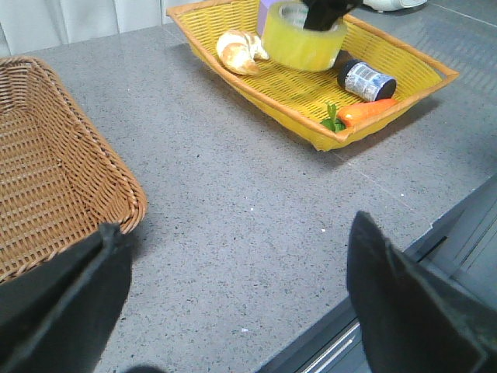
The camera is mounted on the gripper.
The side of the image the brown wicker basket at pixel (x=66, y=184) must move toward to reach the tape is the right.
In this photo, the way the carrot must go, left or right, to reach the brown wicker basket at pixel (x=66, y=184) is left.
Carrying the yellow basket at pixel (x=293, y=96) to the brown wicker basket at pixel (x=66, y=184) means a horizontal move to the left in the frame.
